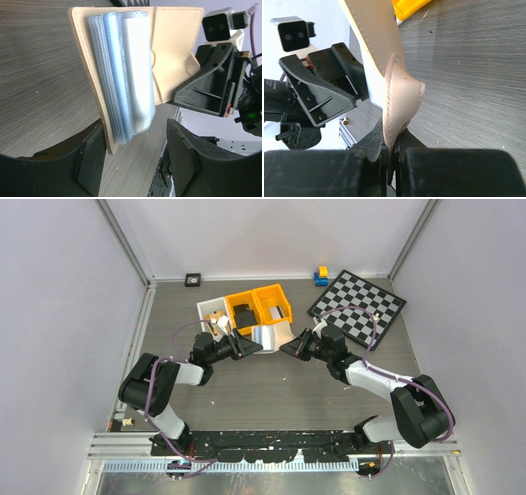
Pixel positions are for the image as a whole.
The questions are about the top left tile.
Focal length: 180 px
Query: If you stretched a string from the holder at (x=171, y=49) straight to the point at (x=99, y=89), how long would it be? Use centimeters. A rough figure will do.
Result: 12
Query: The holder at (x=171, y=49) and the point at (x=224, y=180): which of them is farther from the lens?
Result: holder at (x=171, y=49)
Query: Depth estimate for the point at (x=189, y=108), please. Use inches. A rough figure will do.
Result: 9
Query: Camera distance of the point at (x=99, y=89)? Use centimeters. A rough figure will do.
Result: 12
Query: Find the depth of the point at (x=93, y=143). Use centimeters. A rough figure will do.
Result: 10
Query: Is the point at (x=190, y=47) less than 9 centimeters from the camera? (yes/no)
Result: No.
